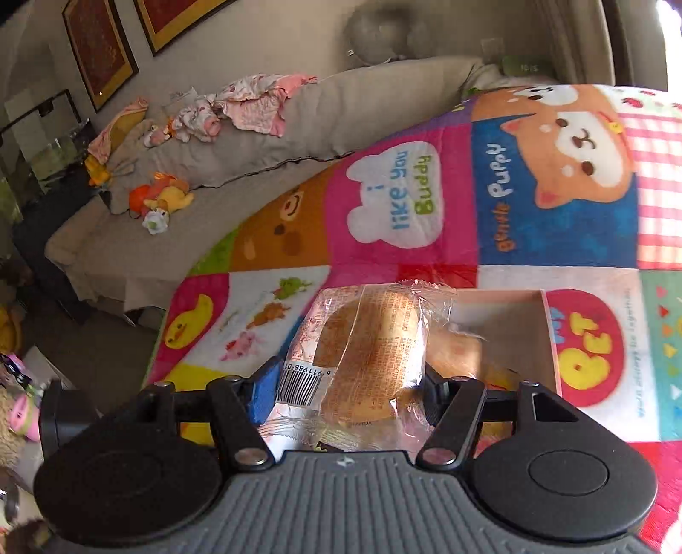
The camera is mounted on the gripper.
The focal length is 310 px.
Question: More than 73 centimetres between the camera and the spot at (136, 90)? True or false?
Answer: true

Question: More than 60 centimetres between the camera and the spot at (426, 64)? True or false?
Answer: true

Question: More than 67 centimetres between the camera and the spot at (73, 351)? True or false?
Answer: true

